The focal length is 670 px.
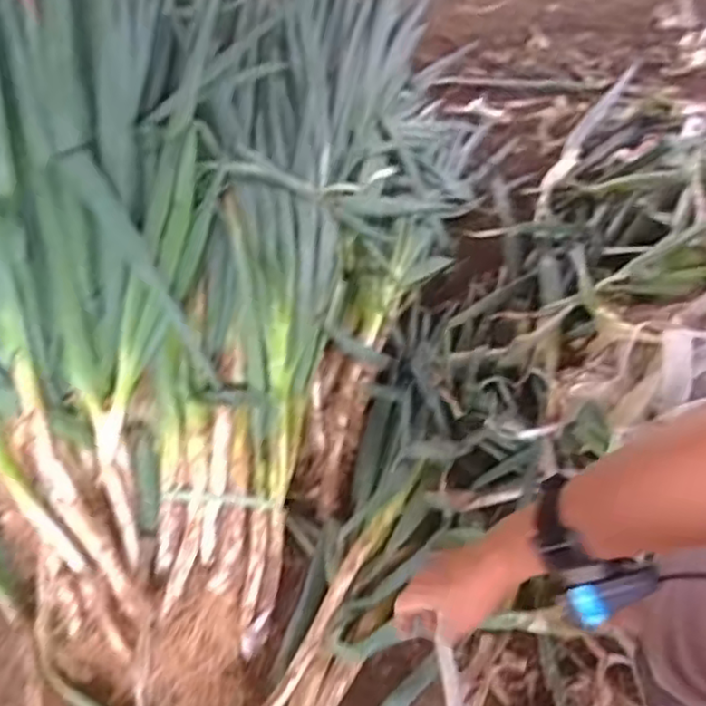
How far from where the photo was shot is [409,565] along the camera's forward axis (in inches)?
32.33

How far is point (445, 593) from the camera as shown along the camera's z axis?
0.52m

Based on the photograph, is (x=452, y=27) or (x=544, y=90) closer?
(x=544, y=90)

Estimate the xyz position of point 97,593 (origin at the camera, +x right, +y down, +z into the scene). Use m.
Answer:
(-0.324, 0.305, 0.798)

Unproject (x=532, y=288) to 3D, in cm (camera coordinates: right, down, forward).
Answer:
(28.7, -9.6, 111.7)

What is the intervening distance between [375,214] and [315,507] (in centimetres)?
45.9

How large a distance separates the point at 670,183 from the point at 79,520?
41.01 inches

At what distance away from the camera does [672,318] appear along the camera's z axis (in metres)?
0.84

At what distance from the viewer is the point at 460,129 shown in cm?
141.3

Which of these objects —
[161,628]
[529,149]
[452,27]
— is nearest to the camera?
[161,628]

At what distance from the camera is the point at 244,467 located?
2.661 feet

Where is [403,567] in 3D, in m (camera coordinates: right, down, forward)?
(0.063, 0.275, 0.819)

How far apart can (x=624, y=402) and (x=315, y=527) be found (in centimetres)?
42.8

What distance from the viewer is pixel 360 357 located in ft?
3.23

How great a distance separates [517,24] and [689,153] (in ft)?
2.54

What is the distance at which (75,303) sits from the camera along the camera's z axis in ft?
2.54

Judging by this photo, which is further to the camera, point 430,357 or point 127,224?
point 430,357

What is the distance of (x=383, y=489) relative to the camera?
0.84 m

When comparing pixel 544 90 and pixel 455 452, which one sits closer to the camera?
pixel 455 452

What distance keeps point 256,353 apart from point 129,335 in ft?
0.50

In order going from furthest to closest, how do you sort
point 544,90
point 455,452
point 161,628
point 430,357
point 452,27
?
point 452,27
point 544,90
point 430,357
point 455,452
point 161,628

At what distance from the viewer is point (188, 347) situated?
0.81m

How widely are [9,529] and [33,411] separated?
0.28 m
